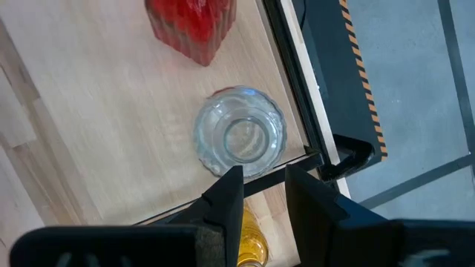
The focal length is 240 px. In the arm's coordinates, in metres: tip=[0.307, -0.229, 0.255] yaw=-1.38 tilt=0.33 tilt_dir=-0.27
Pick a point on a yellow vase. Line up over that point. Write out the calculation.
Yellow vase: at (253, 244)
Going straight down, the gripper lands at: (235, 146)
Offset right in the picture ≈ 0.030 m
Offset up in the picture ≈ -0.129 m
Picture right, in the arm's axes = (cos(yaw), sin(yaw)) = (cos(-1.38), sin(-1.38)) = (0.190, -0.982)
Picture up, in the arm's axes = (-sin(yaw), cos(yaw)) = (0.982, 0.190)
Move = offset right * picture right + offset up * picture up = 0.030 * (0.190, -0.982) + (-0.129) * (0.982, 0.190) = (-0.121, -0.054) m
New position = tip + move = (0.307, -0.229) + (-0.121, -0.054) = (0.186, -0.283) m
Distance to move = sqrt((-0.121)^2 + (-0.054)^2) = 0.133 m
Lined up before moving (within 0.02 m)? 0.133 >= 0.02, so no
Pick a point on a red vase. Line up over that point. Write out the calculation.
Red vase: at (191, 22)
Going straight down, the gripper lands at: (235, 146)
Offset right in the picture ≈ -0.034 m
Offset up in the picture ≈ 0.081 m
Picture right, in the arm's axes = (cos(yaw), sin(yaw)) = (cos(-1.38), sin(-1.38)) = (0.190, -0.982)
Picture up, in the arm's axes = (-sin(yaw), cos(yaw)) = (0.982, 0.190)
Move = offset right * picture right + offset up * picture up = -0.034 * (0.190, -0.982) + 0.081 * (0.982, 0.190) = (0.073, 0.049) m
New position = tip + move = (0.307, -0.229) + (0.073, 0.049) = (0.380, -0.180) m
Distance to move = sqrt(0.073^2 + 0.049^2) = 0.088 m
Lined up before moving (within 0.02 m)? 0.088 >= 0.02, so no
